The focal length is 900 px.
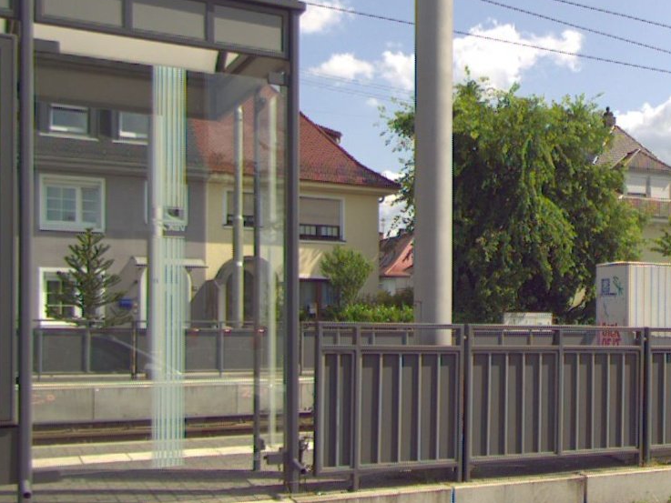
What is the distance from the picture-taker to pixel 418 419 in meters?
5.47

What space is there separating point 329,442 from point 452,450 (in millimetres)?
834

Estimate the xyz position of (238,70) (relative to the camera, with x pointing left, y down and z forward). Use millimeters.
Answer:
(636, -1186, 6449)

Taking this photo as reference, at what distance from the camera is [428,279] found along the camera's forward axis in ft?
18.6

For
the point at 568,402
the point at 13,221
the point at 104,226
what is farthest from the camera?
the point at 104,226

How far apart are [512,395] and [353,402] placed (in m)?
1.08

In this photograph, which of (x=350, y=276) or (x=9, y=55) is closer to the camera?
(x=9, y=55)

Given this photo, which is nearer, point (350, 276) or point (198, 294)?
point (350, 276)

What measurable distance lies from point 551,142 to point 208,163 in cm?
1274

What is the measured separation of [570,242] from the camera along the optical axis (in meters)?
31.7

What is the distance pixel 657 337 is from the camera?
20.1 feet

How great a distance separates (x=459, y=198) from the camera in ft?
108

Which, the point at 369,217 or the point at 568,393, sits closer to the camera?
the point at 568,393

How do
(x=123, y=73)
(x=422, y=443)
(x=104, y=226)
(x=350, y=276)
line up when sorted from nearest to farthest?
(x=422, y=443)
(x=123, y=73)
(x=350, y=276)
(x=104, y=226)

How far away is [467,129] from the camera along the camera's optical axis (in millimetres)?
31708

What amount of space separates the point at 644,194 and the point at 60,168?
81.8ft

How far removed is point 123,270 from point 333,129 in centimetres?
1072

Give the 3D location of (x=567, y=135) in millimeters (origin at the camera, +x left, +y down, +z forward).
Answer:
(-8383, -4034, 31681)

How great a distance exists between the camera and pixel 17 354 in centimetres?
474

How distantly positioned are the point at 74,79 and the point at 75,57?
0.47ft

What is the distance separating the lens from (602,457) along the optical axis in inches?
233

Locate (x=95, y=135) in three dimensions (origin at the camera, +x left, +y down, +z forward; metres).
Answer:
(7.64, -3.61, 31.33)

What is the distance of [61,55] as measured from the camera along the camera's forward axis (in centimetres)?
664
